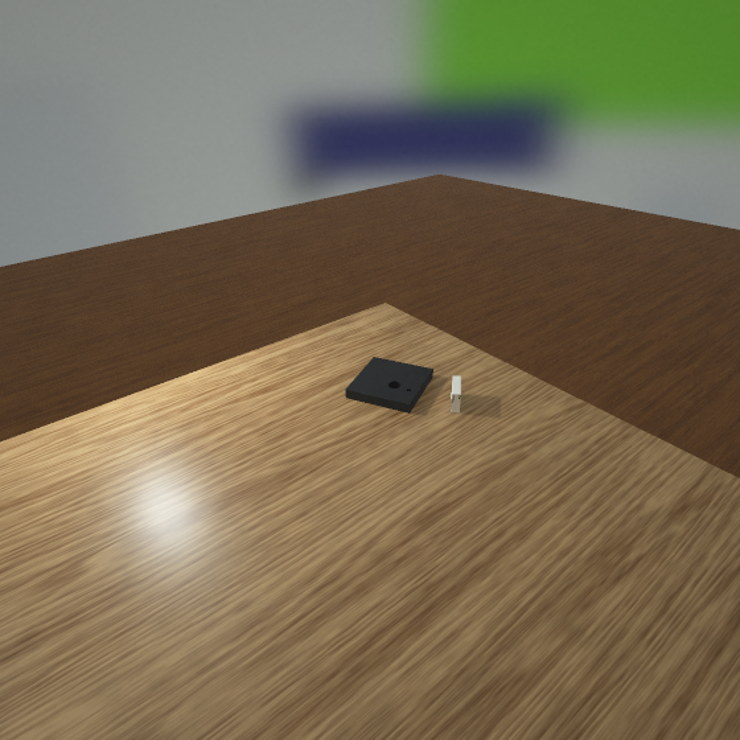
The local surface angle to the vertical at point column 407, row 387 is 89°.
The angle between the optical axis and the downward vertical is 58°.
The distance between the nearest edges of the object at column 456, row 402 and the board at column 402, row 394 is 5cm.
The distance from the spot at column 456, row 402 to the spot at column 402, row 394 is 9cm.
